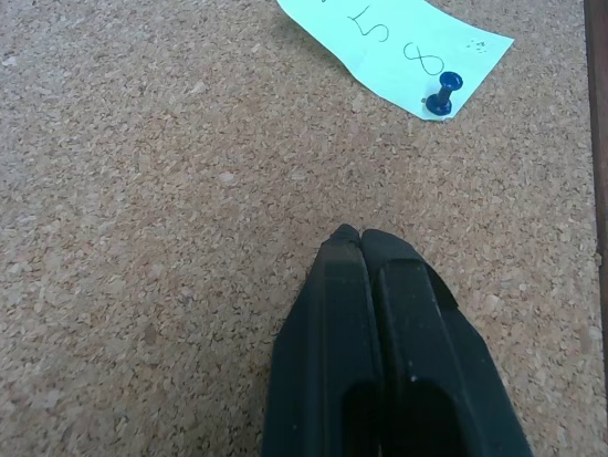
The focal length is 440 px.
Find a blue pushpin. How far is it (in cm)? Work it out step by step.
Pixel: (439, 104)
Endpoints: (434, 113), (454, 73)
Span in the image = √((454 - 434)² + (113 - 73)²) = 45 px
True span ≈ 1.3 cm
Distance = focal length · true span / span in the image = 440 · 1.3 / 45 = 12.7 cm
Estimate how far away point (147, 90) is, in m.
0.13
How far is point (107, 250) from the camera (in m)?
0.10
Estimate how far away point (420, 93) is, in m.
0.14
